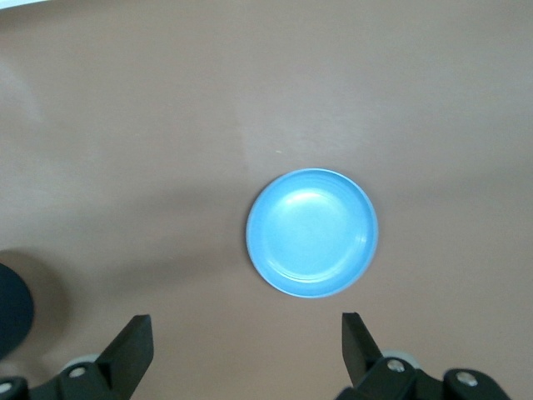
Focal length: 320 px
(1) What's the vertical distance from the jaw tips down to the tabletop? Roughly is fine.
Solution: 332 millimetres
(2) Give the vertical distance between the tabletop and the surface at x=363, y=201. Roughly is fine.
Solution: 19 millimetres
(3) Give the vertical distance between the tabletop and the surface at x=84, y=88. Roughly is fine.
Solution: 0 millimetres
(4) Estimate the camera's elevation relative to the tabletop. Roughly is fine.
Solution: 489 millimetres
